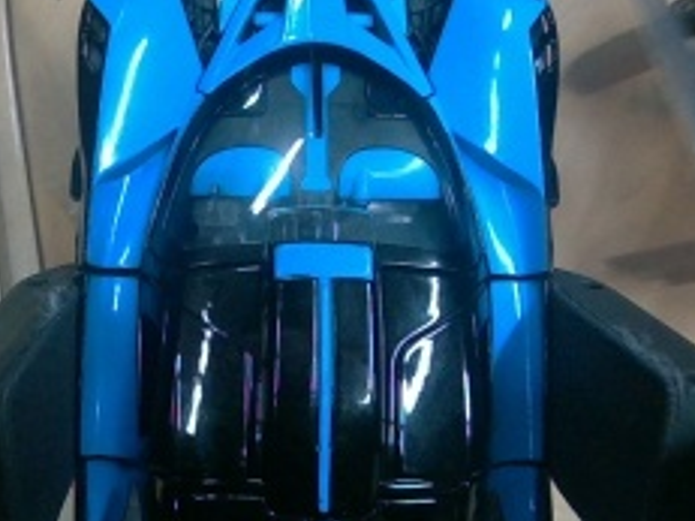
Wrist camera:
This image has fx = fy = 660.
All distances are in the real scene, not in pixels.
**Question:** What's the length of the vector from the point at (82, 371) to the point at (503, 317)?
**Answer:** 6 cm.

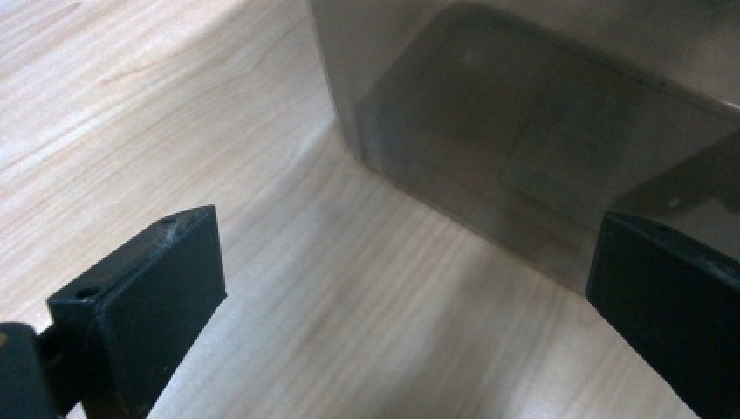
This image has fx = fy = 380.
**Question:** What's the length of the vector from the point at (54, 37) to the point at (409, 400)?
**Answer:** 24 cm.

